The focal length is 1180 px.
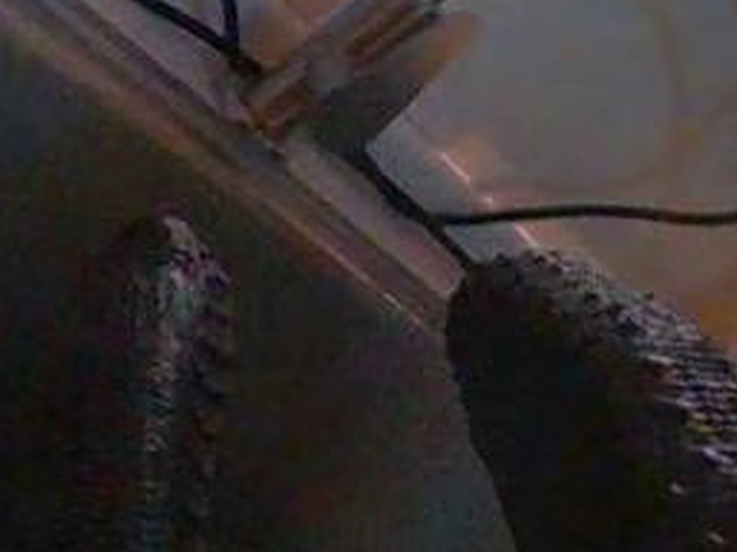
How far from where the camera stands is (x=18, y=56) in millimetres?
341

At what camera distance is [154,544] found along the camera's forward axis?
65 millimetres

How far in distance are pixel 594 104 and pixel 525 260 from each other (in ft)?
1.64

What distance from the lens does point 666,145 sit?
24.23 inches

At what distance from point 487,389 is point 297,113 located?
350mm

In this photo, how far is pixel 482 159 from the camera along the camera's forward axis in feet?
1.90

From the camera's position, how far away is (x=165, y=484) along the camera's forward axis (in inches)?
2.71

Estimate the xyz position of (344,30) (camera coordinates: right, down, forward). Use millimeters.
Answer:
(-10, -91, 424)

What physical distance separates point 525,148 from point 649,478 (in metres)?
0.53

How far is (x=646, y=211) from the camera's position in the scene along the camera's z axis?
0.64m

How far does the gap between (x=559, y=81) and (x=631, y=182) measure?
9.0 centimetres

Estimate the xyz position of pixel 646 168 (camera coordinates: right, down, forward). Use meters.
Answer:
(0.143, -0.057, 0.624)

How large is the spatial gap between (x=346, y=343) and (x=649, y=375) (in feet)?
1.33

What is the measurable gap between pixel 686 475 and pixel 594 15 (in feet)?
1.62

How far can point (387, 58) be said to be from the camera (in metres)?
0.42

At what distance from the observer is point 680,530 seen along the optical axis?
0.07 meters

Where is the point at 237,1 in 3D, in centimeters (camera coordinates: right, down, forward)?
(-5.2, -10.8, 45.0)

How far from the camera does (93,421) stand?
2.78 inches
